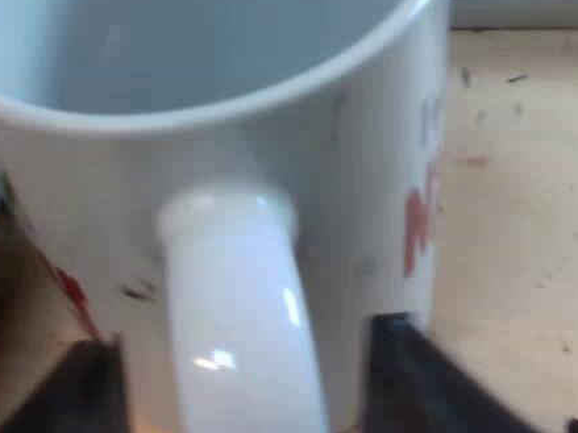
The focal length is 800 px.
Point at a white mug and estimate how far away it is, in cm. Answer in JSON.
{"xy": [192, 69], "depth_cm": 17.7}
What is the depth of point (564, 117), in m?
0.215
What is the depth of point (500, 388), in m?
0.169
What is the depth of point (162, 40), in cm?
17.1
